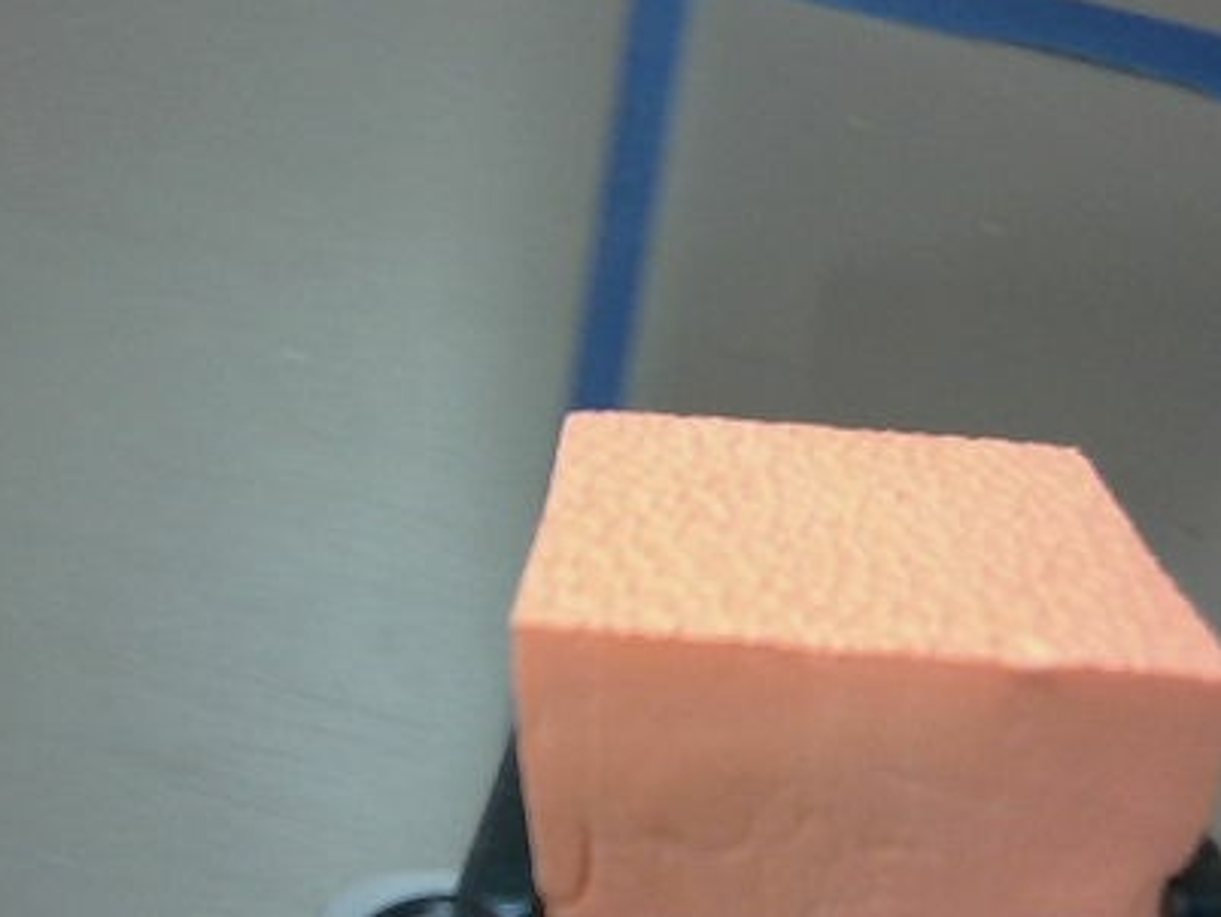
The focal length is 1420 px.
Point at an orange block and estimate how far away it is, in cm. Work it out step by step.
Pixel: (879, 715)
Edge pixels: (526, 798), (1213, 798)
Apparent size = 1213 - 526 = 687 px
Physical size: about 5.6 cm
Depth = focal length * physical size / apparent size = 1420 * 5.6 / 687 = 11.6 cm
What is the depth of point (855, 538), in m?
0.13
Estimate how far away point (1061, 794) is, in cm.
11.5
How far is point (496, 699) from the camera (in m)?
0.26
